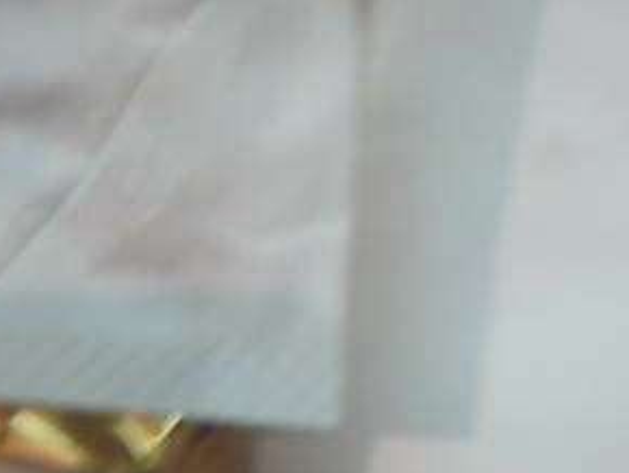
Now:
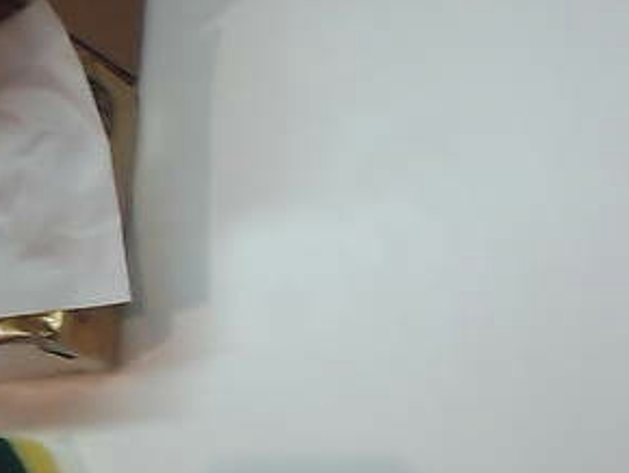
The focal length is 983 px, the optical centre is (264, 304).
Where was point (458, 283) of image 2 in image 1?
out of view
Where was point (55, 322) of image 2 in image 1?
[145, 440]
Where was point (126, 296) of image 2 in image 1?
[325, 413]
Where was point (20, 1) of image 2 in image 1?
out of view
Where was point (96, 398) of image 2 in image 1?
out of view
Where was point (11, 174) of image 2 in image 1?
[117, 64]
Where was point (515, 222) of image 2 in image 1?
out of view
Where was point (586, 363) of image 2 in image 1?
out of view
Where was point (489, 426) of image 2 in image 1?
out of view
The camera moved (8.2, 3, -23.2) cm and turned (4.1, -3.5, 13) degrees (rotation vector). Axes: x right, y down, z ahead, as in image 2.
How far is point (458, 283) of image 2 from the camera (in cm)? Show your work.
Match in image 1: out of view, so can't triangulate
Estimated depth ≈ 36.1 cm
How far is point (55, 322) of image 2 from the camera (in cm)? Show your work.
Match in image 1: (145, 440)
Lens distortion: small
Corrected for the turn = (145, 440) rotated by (-4.1, 3.5, -13) degrees = (246, 528)
Shift in y = 528 − 322 = 206 px
Pixels from centre = 528 − 304 = 224 px
Depth = (focal length × move down − pixels from centre × move ahead) ÷ shift = (983 × 3 − 224 × (-23.2)) ÷ 206 = (2949 − (-5196.8)) ÷ 206 = 8145.8 ÷ 206 = 39.5 cm
